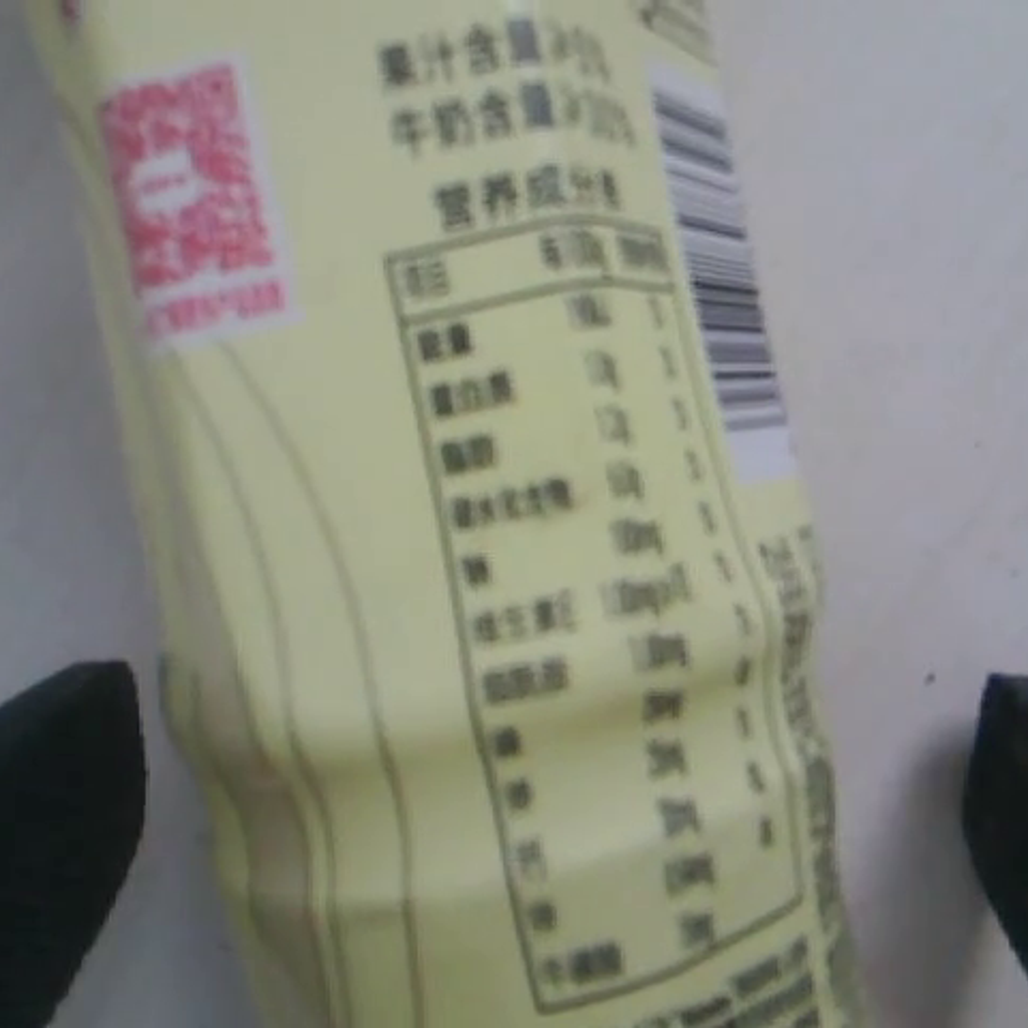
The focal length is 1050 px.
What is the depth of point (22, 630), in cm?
14.1
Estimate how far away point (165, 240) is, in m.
0.07
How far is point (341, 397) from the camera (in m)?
0.07
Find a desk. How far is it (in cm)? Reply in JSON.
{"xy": [992, 324], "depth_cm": 12.4}
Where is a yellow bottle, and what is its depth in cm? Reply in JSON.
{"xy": [455, 538], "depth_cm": 7.2}
